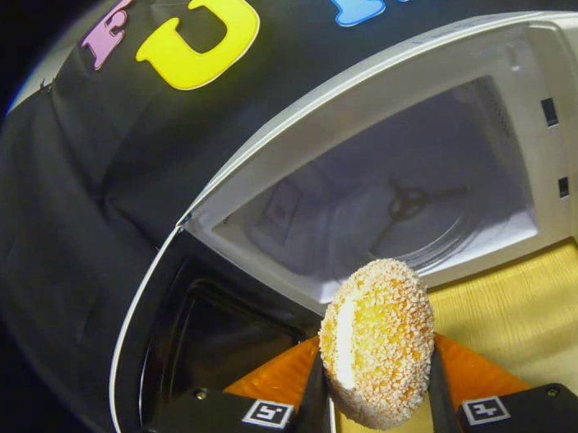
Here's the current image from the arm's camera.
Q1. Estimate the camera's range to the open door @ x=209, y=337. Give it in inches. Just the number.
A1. 7.6

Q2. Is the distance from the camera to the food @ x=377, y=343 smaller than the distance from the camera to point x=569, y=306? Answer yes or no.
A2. yes

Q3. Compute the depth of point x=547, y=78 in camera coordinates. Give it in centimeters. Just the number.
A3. 7.9

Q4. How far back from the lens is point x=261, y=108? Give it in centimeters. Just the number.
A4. 57.2

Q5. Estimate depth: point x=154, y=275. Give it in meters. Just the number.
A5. 0.188

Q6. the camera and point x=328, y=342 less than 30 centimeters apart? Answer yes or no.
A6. yes

